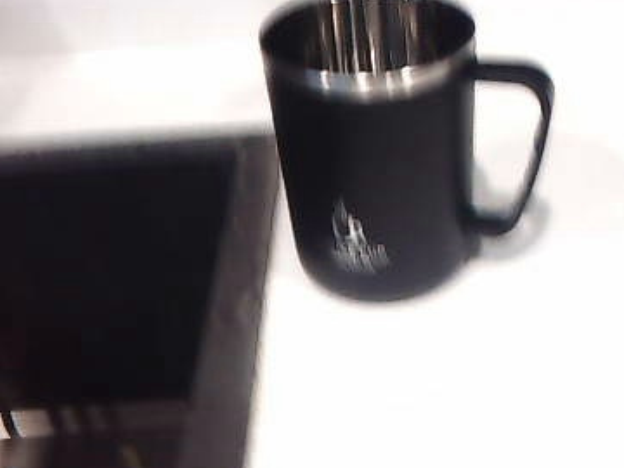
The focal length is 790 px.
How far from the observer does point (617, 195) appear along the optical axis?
1.279ft

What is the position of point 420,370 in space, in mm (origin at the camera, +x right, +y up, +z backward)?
(44, -55, -313)

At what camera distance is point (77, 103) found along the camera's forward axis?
53.0 cm

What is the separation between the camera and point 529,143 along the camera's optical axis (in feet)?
1.441

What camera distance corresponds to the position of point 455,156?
1.019 ft

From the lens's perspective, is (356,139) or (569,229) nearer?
(356,139)

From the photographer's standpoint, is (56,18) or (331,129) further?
(56,18)

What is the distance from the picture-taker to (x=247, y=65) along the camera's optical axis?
550 mm

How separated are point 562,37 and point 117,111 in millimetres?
298

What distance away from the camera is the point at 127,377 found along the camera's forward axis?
518 mm

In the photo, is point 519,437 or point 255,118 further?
point 255,118

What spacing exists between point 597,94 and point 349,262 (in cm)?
23.2

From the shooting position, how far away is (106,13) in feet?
1.837

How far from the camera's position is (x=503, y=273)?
1.163 feet

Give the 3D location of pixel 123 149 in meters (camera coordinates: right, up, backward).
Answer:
(-0.106, 0.047, -0.469)

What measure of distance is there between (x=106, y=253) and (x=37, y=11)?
0.585ft

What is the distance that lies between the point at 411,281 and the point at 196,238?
195 mm
